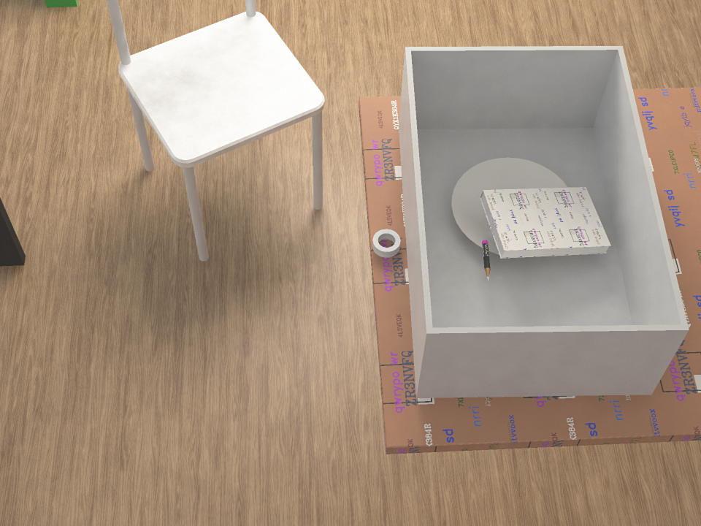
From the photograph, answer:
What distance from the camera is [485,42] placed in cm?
354.3

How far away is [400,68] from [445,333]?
2.033m

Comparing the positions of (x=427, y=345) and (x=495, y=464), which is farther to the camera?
(x=495, y=464)

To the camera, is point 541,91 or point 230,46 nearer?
point 541,91

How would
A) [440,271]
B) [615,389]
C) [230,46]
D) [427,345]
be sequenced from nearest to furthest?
1. [427,345]
2. [615,389]
3. [440,271]
4. [230,46]

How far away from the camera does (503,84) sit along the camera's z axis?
6.508ft

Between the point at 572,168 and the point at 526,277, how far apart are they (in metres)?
0.279

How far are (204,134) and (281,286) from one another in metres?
0.527

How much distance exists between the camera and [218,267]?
3.022 m

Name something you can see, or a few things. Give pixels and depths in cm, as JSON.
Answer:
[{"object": "book", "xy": [544, 222], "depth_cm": 188.6}]

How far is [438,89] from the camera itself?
1991 millimetres

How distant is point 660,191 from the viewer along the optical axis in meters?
2.013

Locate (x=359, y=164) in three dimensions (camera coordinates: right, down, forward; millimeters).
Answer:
(28, -304, 3240)

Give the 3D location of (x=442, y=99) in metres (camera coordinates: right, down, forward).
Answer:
(0.178, -0.315, 2.015)

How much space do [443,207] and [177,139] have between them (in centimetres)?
96.6

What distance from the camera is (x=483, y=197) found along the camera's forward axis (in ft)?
6.272

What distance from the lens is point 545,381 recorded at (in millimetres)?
1723

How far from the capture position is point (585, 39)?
355.7cm
